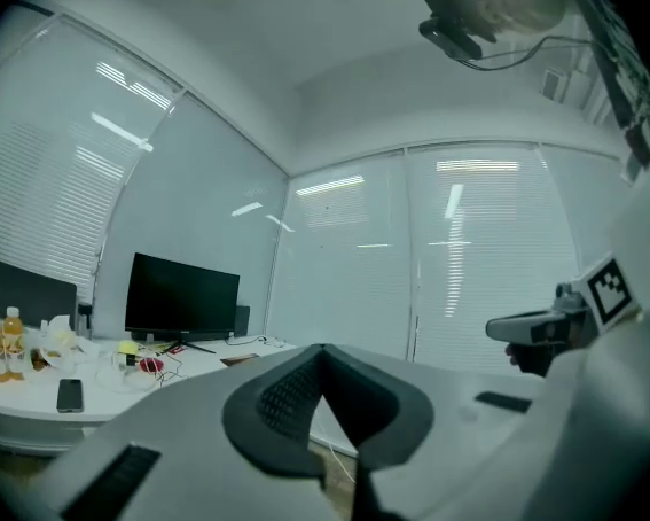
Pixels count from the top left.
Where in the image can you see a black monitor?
column 183, row 295
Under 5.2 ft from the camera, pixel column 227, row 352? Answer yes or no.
yes
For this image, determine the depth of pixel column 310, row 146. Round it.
6 ft
